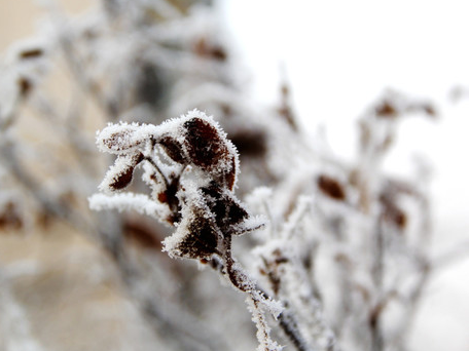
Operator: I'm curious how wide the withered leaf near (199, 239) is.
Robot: 0.012 m
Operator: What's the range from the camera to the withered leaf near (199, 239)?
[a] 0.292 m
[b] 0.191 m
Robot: b
